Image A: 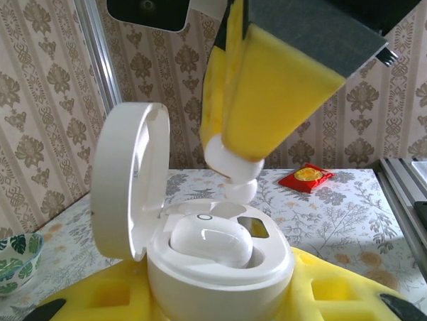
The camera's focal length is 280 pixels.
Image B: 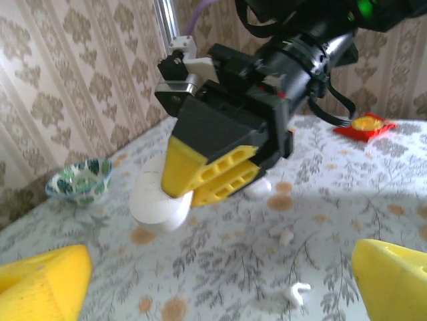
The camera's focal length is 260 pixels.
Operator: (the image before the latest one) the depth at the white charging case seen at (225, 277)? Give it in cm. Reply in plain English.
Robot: The camera is separated from the white charging case seen at (225, 277) by 6.8 cm.
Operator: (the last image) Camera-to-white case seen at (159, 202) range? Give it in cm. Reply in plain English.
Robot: The white case seen at (159, 202) appears at a camera distance of 17.3 cm.
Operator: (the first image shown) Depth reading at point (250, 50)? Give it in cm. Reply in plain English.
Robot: The camera is separated from point (250, 50) by 8.4 cm.
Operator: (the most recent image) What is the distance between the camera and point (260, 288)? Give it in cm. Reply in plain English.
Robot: The camera's distance to point (260, 288) comes out to 30.2 cm.
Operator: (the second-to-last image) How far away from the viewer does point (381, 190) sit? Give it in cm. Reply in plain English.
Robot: In camera coordinates, point (381, 190) has a depth of 55.2 cm.
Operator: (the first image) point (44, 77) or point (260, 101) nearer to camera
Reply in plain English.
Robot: Of point (44, 77) and point (260, 101), the camera is closer to point (260, 101).
